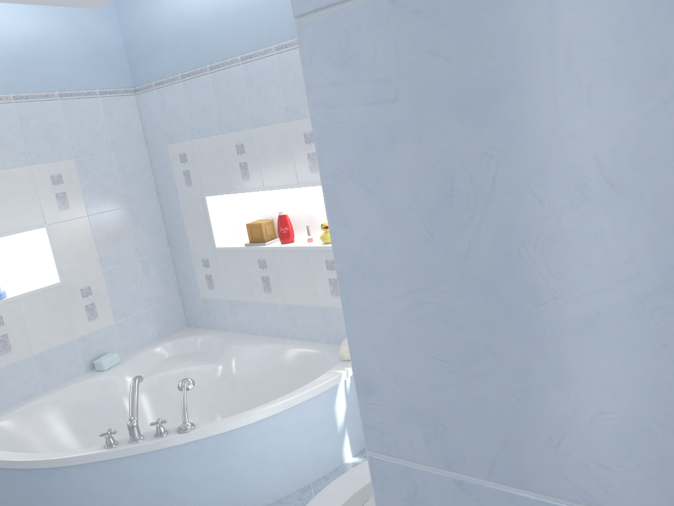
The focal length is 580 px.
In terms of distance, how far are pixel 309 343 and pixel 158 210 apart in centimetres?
138

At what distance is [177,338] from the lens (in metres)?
3.79

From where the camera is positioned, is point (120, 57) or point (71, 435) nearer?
point (71, 435)

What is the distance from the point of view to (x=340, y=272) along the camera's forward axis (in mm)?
438

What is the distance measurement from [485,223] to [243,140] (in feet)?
9.79

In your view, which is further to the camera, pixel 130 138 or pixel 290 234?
pixel 130 138

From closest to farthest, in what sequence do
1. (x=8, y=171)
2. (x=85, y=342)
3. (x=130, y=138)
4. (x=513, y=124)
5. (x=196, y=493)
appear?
(x=513, y=124)
(x=196, y=493)
(x=8, y=171)
(x=85, y=342)
(x=130, y=138)

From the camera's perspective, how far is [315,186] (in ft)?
10.7

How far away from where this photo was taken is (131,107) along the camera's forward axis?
3659 millimetres

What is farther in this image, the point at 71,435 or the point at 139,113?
the point at 139,113

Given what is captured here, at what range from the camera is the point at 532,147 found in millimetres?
329

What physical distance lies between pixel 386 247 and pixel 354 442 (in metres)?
2.68

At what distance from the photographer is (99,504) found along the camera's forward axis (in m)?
2.49

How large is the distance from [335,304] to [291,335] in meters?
0.42

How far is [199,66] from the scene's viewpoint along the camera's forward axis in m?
3.27

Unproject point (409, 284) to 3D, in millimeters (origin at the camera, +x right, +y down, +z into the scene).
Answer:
(50, 22, 404)

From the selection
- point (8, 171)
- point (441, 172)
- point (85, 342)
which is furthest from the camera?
point (85, 342)

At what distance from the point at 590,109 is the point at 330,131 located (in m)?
0.17

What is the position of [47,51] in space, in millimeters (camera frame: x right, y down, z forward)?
(-1611, -1120, 3251)

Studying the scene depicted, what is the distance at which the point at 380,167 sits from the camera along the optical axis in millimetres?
393

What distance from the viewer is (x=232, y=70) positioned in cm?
314

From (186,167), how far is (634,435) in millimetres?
3467

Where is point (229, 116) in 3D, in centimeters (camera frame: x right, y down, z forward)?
(-60, -76, 324)
